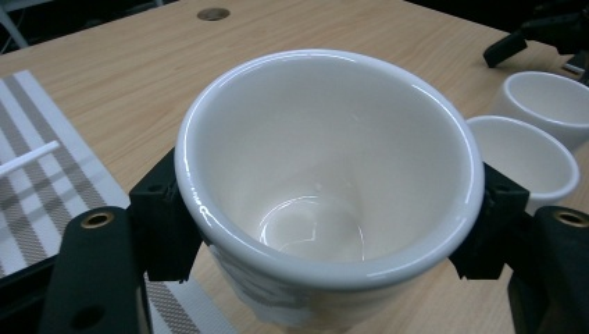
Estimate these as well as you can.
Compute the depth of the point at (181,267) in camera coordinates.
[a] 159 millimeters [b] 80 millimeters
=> b
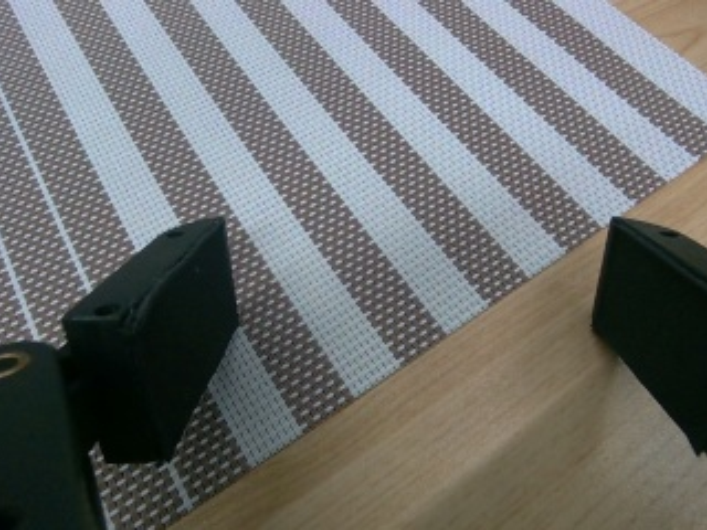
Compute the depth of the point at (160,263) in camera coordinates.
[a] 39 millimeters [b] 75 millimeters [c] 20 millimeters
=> b
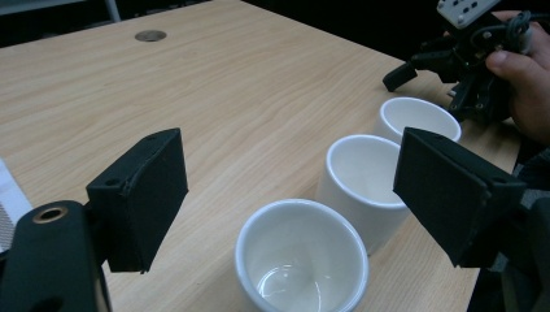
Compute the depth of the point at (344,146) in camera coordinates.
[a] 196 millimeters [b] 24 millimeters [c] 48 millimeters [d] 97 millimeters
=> a
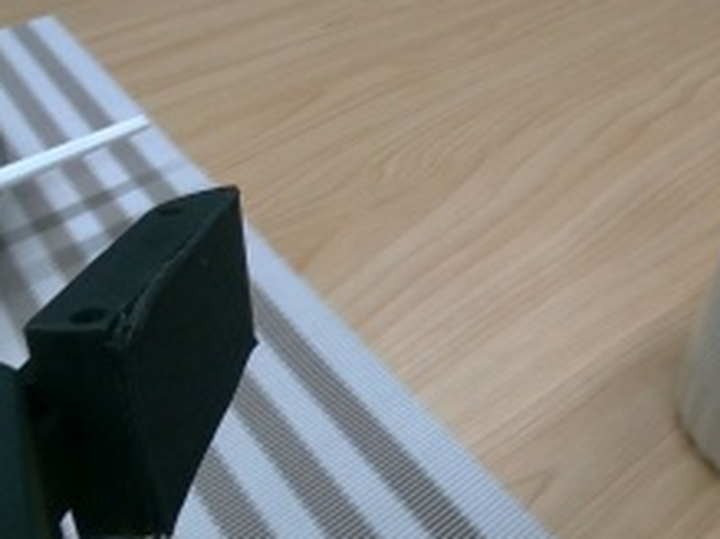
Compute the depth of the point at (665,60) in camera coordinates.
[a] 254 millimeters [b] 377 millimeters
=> b
